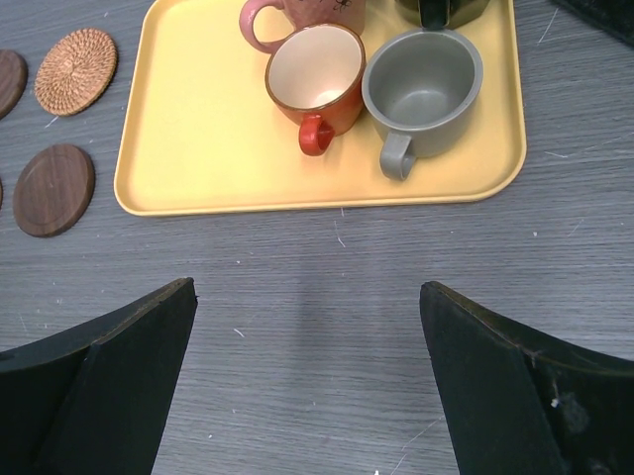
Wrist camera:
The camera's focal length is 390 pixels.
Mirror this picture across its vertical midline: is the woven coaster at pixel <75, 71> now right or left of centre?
Right.
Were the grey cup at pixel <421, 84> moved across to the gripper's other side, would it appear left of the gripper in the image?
Yes.
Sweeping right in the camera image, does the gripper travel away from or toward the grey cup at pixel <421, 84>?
Toward.
